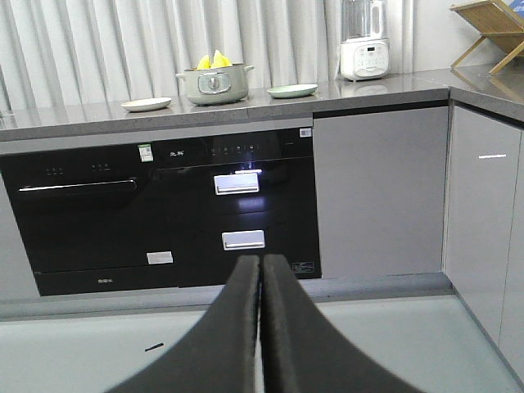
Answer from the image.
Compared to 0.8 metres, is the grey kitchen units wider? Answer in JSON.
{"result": false}
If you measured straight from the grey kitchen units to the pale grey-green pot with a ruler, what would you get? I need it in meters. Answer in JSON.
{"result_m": 0.7}
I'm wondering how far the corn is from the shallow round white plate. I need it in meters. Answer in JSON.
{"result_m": 0.3}
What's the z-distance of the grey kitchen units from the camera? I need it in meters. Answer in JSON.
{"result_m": 1.5}
